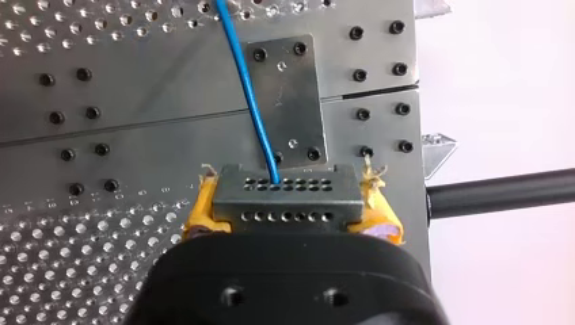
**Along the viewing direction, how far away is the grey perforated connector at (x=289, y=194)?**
120 mm

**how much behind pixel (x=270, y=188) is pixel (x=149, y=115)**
206 mm

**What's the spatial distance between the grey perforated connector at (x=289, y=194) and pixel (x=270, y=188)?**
7 mm

